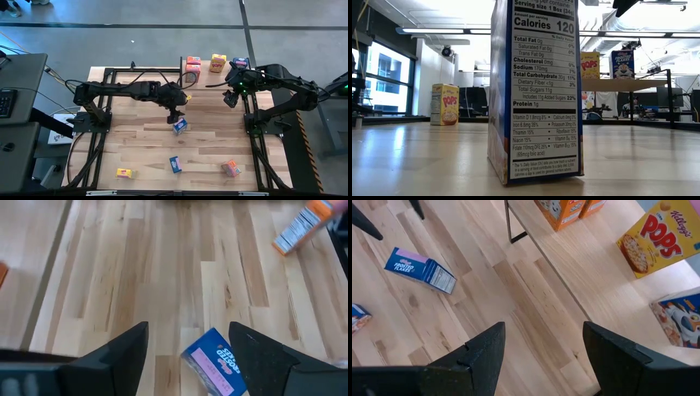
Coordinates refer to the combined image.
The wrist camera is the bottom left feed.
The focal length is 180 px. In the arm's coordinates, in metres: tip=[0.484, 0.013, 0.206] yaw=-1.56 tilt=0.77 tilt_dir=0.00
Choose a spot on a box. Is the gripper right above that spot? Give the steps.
Box: at (214, 369)
Where the gripper would land: (183, 353)
Offset right in the image ≈ 0.032 m
Offset up in the image ≈ -0.018 m
Image right, in the arm's axes = (cos(yaw), sin(yaw)) = (cos(-1.56), sin(-1.56)) = (0.011, -1.000)
Image up, in the arm's axes = (-sin(yaw), cos(yaw)) = (1.000, 0.011)
Move = offset right × image right + offset up × image up = 0.032 × (0.011, -1.000) + (-0.018) × (1.000, 0.011) = (-0.018, -0.032) m
New position = tip + move = (0.484, 0.013) + (-0.018, -0.032) = (0.466, -0.019) m
Distance to move = √((-0.018)² + (-0.032)²) = 0.037 m
Lined up (within 0.02 m)? 0.037 ≥ 0.02, so no
